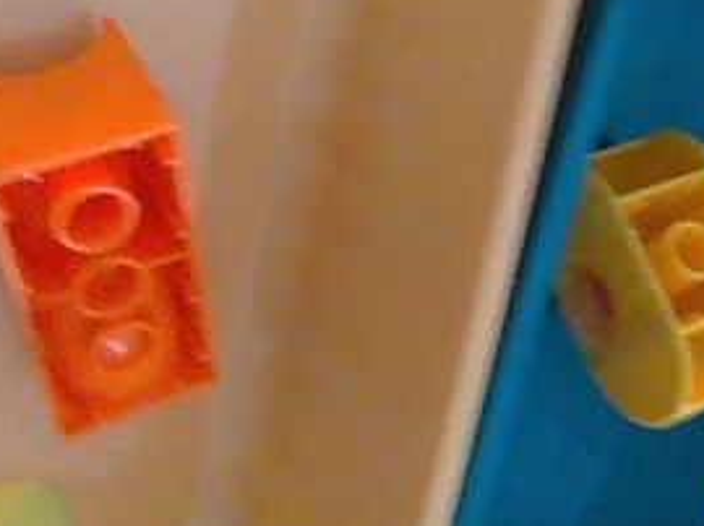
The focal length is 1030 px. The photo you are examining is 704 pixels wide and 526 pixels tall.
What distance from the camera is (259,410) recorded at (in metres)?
0.225

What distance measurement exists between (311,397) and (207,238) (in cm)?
3.9

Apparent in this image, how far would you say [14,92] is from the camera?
0.174 m

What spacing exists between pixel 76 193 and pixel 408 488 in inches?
2.94

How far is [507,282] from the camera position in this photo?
0.573 feet

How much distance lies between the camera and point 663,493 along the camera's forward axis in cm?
29.7

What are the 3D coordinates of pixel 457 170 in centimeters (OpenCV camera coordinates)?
(1.8, -1.6, 17.5)

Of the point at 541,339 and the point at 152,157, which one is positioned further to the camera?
the point at 541,339

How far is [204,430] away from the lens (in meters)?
0.227

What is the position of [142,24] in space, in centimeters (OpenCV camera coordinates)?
(-4.1, -4.7, 19.7)

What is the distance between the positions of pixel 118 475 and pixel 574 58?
0.419 ft

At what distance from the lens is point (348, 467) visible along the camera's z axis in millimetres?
197

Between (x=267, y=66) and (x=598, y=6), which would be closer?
(x=598, y=6)

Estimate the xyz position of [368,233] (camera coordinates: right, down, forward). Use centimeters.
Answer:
(0.3, -0.6, 19.8)

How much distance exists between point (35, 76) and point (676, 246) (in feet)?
0.443

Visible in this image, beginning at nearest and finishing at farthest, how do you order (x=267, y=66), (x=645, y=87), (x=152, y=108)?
1. (x=152, y=108)
2. (x=267, y=66)
3. (x=645, y=87)

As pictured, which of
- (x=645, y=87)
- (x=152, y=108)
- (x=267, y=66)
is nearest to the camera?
(x=152, y=108)

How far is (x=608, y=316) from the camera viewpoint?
22.9 centimetres

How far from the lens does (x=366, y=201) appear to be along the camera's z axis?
0.200 metres

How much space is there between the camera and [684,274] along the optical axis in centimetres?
21.7

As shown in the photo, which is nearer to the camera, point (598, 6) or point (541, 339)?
point (598, 6)

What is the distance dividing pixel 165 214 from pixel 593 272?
0.335 feet
